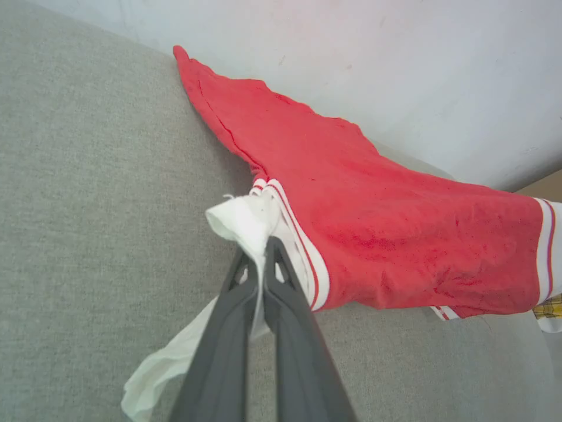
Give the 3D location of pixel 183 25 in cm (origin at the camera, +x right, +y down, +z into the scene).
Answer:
(-15.3, -29.0, 43.7)

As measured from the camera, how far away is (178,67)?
1.066 feet

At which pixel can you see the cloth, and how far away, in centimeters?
(243,225), 9.6 centimeters

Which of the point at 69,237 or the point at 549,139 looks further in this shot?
the point at 549,139

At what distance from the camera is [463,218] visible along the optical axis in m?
0.270

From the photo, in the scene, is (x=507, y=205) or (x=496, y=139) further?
(x=496, y=139)

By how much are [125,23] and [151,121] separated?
28.3 centimetres

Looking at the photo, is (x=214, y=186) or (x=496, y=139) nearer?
(x=214, y=186)

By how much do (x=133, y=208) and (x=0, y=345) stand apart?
104 millimetres

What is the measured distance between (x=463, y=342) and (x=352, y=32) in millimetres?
499

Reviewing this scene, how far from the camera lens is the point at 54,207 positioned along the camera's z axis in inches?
7.09

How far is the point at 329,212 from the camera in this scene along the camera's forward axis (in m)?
0.243

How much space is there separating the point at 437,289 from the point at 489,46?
0.544m

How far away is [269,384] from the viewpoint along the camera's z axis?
0.678 ft

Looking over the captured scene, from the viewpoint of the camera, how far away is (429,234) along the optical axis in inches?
10.30

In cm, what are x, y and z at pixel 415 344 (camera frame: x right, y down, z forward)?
(14.1, 14.1, 31.1)

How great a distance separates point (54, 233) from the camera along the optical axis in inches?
6.84

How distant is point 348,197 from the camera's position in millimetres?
267
